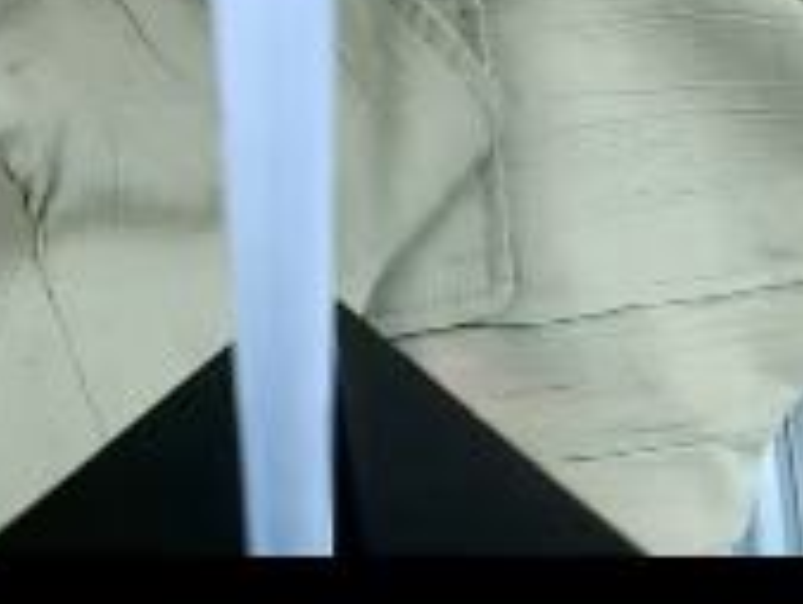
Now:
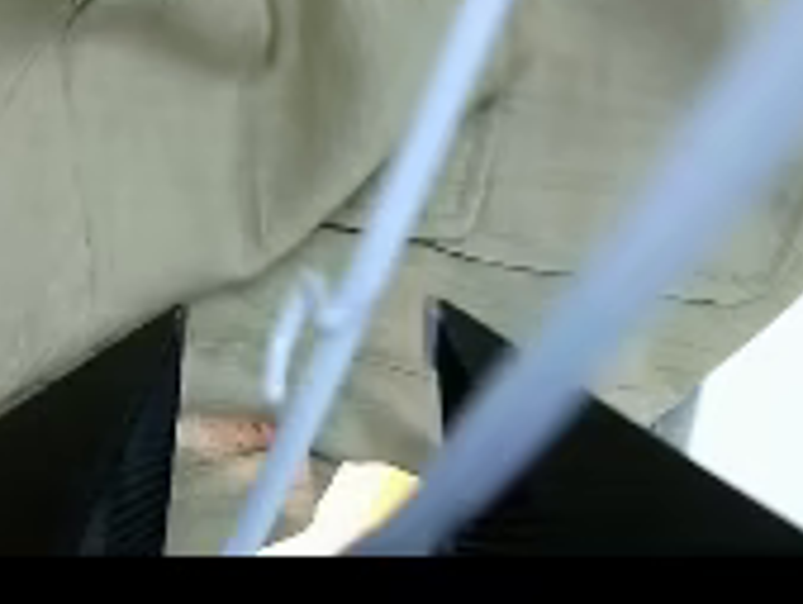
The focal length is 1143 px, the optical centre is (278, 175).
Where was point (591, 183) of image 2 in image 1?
[626, 204]
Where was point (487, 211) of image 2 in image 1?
[522, 272]
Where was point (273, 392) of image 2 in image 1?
hidden
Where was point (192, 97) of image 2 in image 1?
[177, 266]
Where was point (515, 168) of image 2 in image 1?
[538, 218]
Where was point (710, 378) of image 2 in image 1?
out of view
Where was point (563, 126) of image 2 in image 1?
[575, 157]
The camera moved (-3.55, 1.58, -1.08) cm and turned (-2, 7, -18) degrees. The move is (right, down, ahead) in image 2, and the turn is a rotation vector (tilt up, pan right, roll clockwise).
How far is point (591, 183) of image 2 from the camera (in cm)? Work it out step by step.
Match in image 1: (626, 204)
Lens distortion: small
Corrected for the turn = (626, 204) rotated by (2, -7, 18) degrees = (461, 246)
Shift in x = 461 - 591 = -130 px
Pixels from centre = 461 - 278 = 183 px
Depth = (focal length · move right - pixels from centre · move ahead) / shift = (1143 · (-3.55) - 183 · (-1.08)) / (-130) = (-4057.65 - (-197.64)) / (-130) = -3860.01 / (-130) = 29.7 cm
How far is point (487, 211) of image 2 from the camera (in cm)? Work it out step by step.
Match in image 1: (522, 272)
Lens distortion: small
Corrected for the turn = (522, 272) rotated by (2, -7, 18) degrees = (346, 279)
Shift in x = 346 - 487 = -141 px
Pixels from centre = 346 - 278 = 68 px
Depth = (focal length · move right - pixels from centre · move ahead) / shift = (1143 · (-3.55) - 68 · (-1.08)) / (-141) = (-4057.65 - (-73.44)) / (-141) = -3984.21 / (-141) = 28.3 cm
